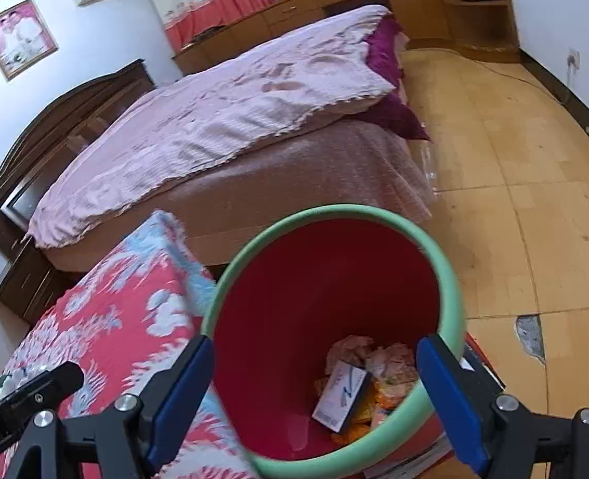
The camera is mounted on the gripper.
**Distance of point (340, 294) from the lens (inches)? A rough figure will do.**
Approximately 15 inches.

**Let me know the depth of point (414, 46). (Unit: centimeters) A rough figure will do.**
220 centimeters from the camera.

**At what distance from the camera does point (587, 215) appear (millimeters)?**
673 millimeters.

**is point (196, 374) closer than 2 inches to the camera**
Nope.

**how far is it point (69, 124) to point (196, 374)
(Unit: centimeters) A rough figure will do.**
About 266 centimeters.

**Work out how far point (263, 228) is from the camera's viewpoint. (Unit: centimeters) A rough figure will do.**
80 centimeters from the camera.

